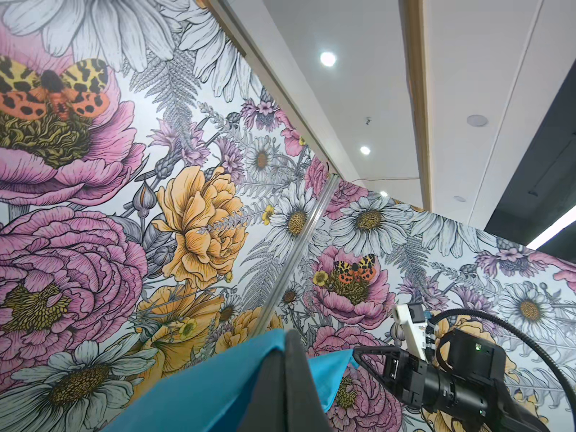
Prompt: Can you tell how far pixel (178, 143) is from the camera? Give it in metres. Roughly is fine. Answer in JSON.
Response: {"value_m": 0.53}

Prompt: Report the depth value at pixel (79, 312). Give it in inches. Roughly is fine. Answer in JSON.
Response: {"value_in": 20}

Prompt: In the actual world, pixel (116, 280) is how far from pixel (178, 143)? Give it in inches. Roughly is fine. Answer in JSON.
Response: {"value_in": 12}

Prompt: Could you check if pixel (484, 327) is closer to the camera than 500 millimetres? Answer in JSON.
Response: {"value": false}

